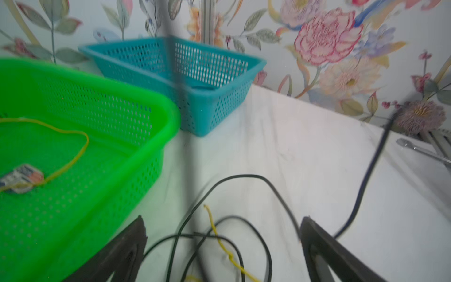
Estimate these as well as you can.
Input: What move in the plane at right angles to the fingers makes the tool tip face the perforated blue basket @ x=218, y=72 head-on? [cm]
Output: left 1.4 and up 3.7
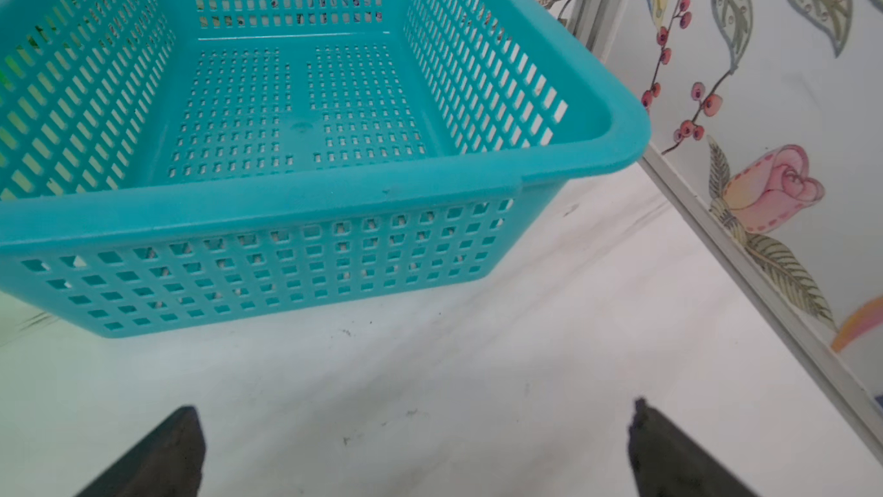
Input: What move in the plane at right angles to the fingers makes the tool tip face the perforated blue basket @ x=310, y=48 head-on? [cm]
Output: left 9.9 and up 2.1
